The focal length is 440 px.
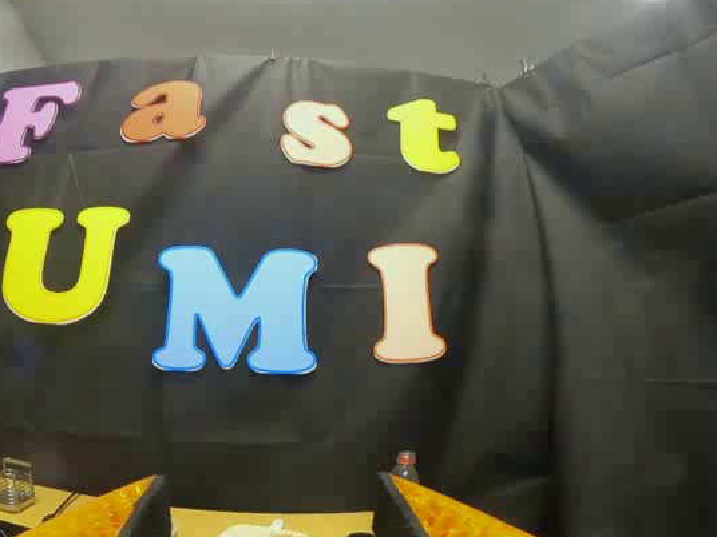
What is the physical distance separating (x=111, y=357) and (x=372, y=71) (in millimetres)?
1158

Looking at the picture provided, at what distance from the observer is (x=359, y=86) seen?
117.7cm

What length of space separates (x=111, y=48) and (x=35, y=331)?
2383 millimetres

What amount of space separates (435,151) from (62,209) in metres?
0.97

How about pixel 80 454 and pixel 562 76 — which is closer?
pixel 80 454

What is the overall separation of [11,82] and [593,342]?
5.807ft

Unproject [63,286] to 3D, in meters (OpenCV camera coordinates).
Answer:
(-0.652, 0.035, 0.798)

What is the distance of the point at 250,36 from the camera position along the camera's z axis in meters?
2.27

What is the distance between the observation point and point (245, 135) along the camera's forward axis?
1027mm

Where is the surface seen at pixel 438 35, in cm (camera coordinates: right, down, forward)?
(55.2, -158.6, 222.4)

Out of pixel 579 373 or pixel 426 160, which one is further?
pixel 426 160

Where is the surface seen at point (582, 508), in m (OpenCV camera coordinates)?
(0.475, 0.505, 0.640)

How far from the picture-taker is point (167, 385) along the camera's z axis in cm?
80.0

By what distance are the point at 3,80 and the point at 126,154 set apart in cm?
65.0

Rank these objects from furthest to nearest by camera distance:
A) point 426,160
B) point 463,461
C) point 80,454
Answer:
point 426,160 > point 463,461 > point 80,454

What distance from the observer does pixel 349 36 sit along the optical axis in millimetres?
2286

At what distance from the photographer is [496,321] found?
3.152ft

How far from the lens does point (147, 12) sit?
1920 mm

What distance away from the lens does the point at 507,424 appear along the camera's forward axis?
88.3cm

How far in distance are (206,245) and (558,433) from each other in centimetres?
89.7

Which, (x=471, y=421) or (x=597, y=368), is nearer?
(x=597, y=368)

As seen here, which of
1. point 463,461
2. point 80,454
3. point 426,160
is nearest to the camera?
point 80,454

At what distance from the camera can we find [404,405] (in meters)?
0.90
